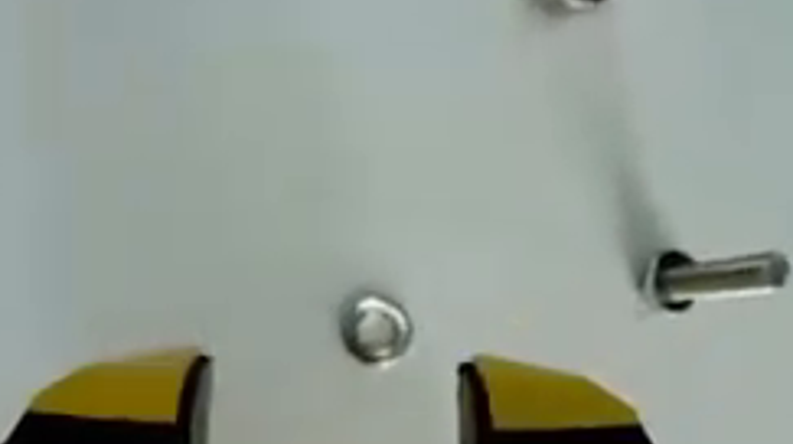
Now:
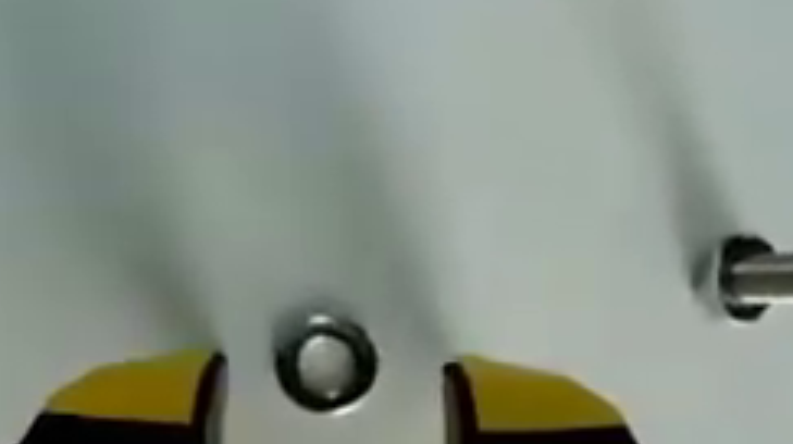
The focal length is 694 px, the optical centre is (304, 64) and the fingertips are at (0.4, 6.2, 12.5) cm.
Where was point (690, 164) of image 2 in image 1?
[634, 201]
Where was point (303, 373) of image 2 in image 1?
[360, 335]
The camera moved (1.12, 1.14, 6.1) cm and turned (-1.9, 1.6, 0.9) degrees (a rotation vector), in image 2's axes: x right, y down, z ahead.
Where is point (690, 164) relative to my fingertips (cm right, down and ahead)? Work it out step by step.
In image 1: (634, 201)
Lens distortion: large, but it has little effect on this depth
With the camera's turn undone = (634, 201) rotated by (1.9, -1.6, -0.9) degrees = (611, 171)
Parallax in x = 611 − 690 = -79 px
Pixels from centre = 611 − 304 = 307 px
Depth = (focal length × move right − pixels from centre × move ahead) / parallax = (694 × 1.12 − 307 × 6.1) / (-79) = (777.28 − 1872.7) / (-79) = -1095.42 / (-79) = 13.9 cm
Right of the camera ≈ 8.8 cm
Down from the camera ≈ 2.3 cm
Offset = (right, down, depth) − fingertips = (8.8, 2.3, 13.9) − (0.4, 6.2, 12.5) = (8.4, -3.9, 1.4) cm
Between the fingers? no
